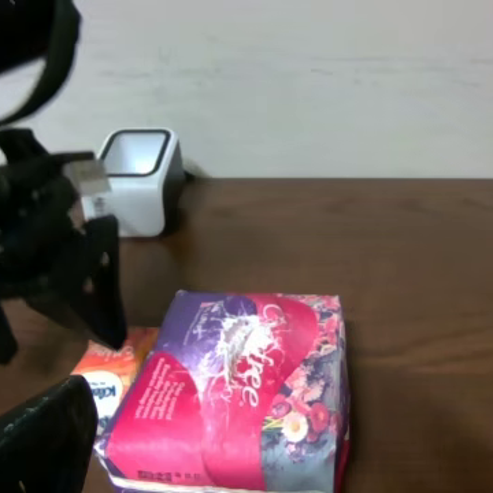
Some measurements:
### Would moving the gripper 2 inches in its pointing direction leave it still before the red-and-purple snack packet at [230, 422]?
Yes

### In the wrist cam view, is the red-and-purple snack packet at [230, 422] up or down from where the gripper points, and by how much in inches? Roughly is fine. Digits only. Positive means up.
-4

### Is the red-and-purple snack packet at [230, 422] leftwards compared to the claw?
Yes

